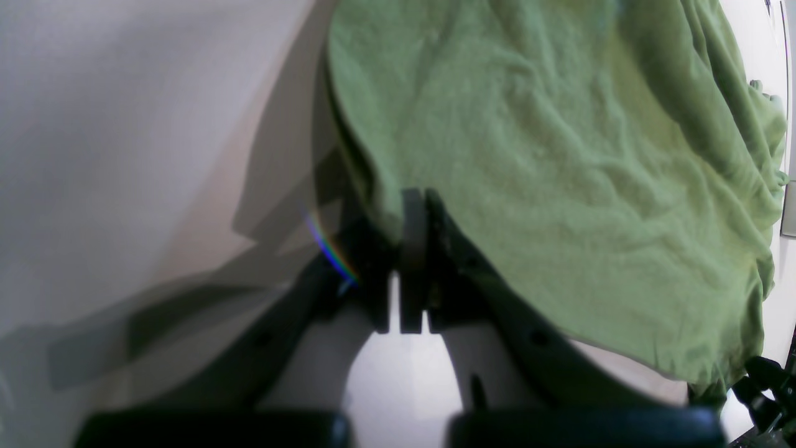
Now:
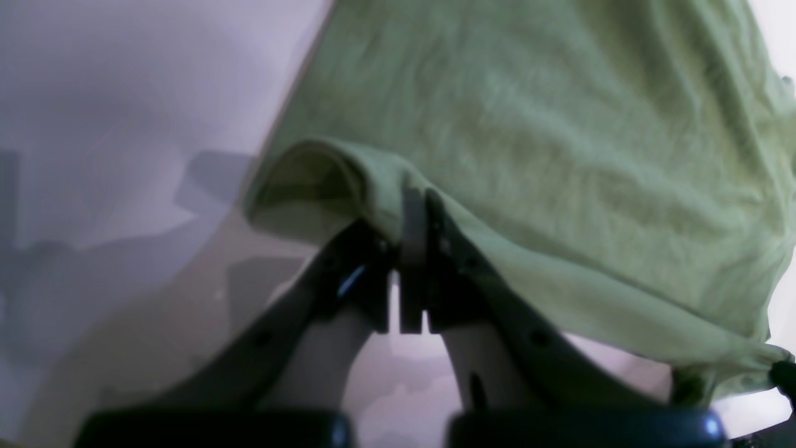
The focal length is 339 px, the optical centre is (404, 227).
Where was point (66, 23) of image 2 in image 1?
out of view
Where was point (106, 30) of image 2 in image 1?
out of view
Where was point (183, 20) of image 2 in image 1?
out of view
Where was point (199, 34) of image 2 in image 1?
out of view
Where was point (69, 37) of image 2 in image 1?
out of view
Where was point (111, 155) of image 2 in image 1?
out of view
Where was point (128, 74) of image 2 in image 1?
out of view
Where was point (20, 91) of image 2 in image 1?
out of view
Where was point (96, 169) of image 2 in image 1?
out of view
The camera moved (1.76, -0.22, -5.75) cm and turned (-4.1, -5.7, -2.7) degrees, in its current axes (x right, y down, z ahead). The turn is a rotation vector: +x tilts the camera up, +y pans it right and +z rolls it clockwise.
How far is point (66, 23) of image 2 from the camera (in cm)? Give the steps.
Match in image 1: out of view, so can't triangulate
Depth by eye ~ 10.9 cm
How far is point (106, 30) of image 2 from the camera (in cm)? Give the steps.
Match in image 1: out of view, so can't triangulate
Depth by eye ~ 11.3 cm
